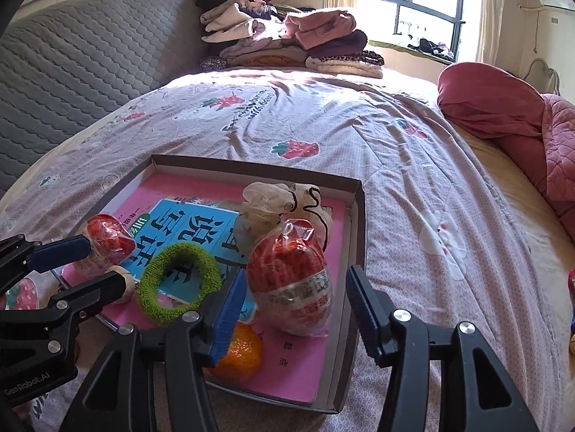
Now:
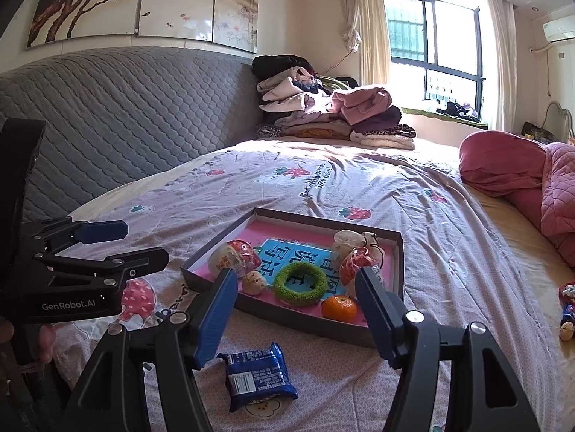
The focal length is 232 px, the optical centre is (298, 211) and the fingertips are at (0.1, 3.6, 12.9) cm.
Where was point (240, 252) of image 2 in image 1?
[96, 237]
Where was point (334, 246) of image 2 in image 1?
[242, 211]
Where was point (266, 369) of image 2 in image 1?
out of view
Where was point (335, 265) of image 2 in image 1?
[244, 243]
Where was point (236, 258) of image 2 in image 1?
[92, 247]
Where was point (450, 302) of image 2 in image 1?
[444, 313]
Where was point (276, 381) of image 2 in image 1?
out of view
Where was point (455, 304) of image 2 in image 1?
[451, 317]
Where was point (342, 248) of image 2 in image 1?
[251, 216]
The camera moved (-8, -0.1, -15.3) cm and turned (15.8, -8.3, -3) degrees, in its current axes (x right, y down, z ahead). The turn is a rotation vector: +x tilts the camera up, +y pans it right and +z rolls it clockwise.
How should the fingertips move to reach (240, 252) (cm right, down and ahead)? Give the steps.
Match in image 1: (96, 237)
Lens distortion: too large to triangulate
Depth by eye ~ 31.2 cm
Right of the camera ~ -8.0 cm
Down from the camera ~ 5.7 cm
From the fingertips = (right, down, depth) - fingertips = (-8.0, 5.7, 31.2) - (0.1, 3.6, 12.9) = (-8.1, 2.1, 18.3) cm
Would closing now pinch that exact spot? no
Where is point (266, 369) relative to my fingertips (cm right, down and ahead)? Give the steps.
Match in image 1: out of view, so can't triangulate
Depth by eye ~ 18.1 cm
Right of the camera ~ -3.0 cm
Down from the camera ~ 14.9 cm
From the fingertips = (right, down, depth) - fingertips = (-3.0, 14.9, 18.1) - (0.1, 3.6, 12.9) = (-3.1, 11.3, 5.2) cm
Would closing now pinch that exact spot? no
